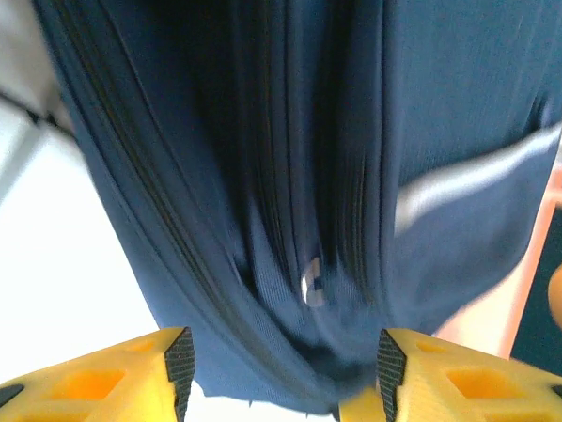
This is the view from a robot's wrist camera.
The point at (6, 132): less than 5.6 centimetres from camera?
No
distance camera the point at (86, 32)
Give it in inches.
3.6 inches
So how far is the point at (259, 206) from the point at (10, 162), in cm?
8.4 centimetres
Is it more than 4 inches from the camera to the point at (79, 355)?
Yes
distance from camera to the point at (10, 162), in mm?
121 millimetres
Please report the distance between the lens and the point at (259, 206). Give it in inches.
4.5 inches
